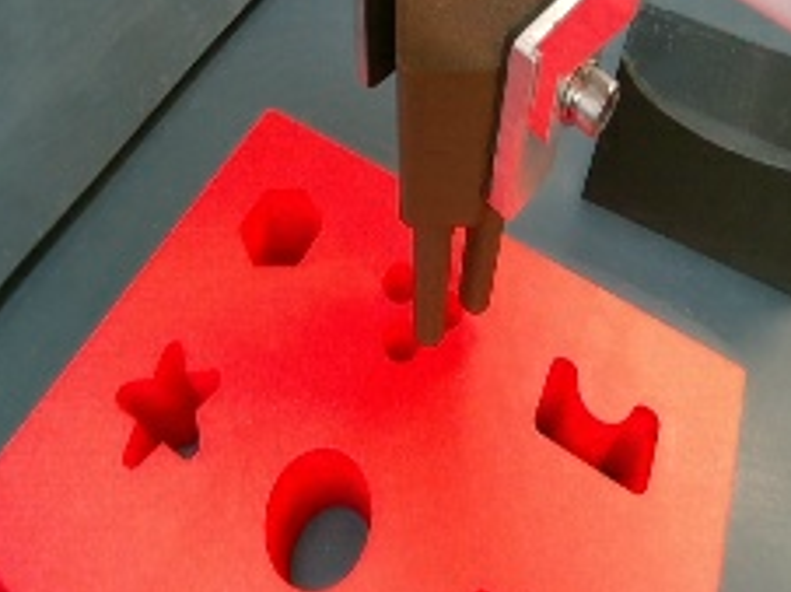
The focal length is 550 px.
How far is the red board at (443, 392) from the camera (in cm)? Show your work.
True size ≈ 25.5 cm
Opposite edges: (54, 392), (740, 392)
Size in pixels = 740 - 54 = 686 px
Distance = focal length × true size / size in pixels = 550 × 25.5 / 686 = 20.4 cm
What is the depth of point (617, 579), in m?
0.173
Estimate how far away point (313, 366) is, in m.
0.207
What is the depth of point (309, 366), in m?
0.207
